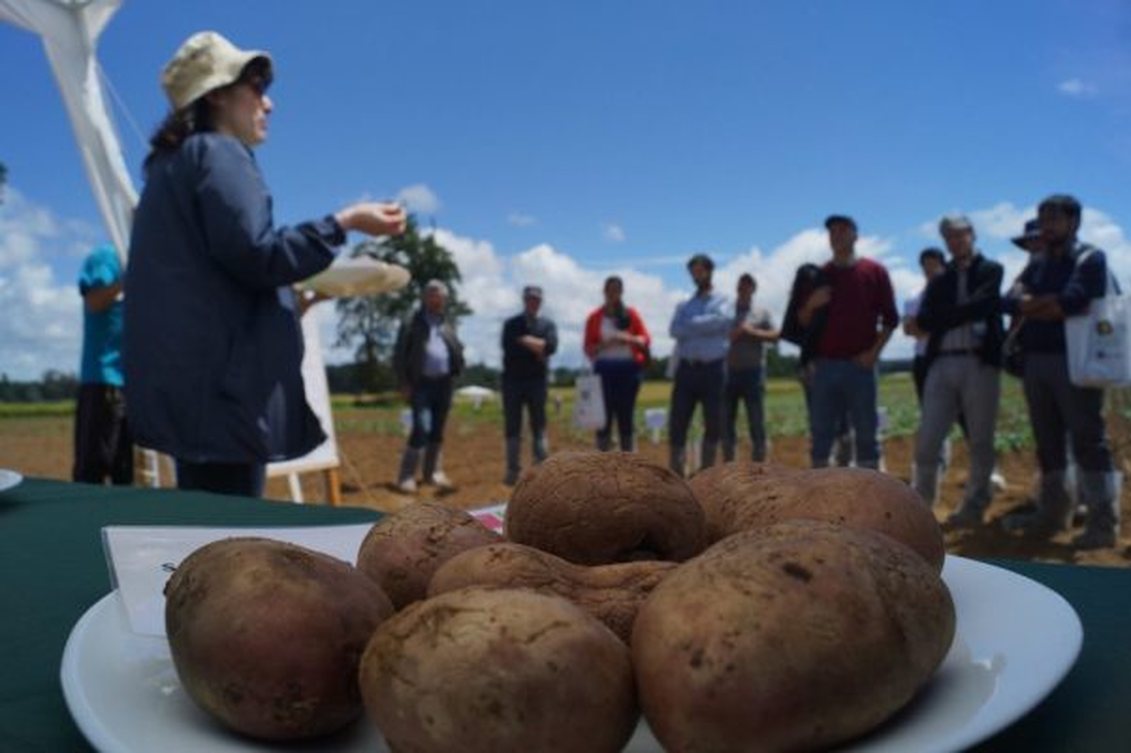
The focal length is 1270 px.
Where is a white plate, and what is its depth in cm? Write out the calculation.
Pixel: (358, 277)
Opposite edges: (302, 283), (407, 275)
Span in the image = √((407 - 302)² + (283 - 275)²) = 105 px
Actual span ≈ 26.0 cm
Distance from the camera = focal length · actual span / span in the image = 1270 · 26.0 / 105 = 314.5 cm
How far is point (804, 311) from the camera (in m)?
3.469
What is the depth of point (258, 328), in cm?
178.9
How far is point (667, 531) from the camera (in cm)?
96.5
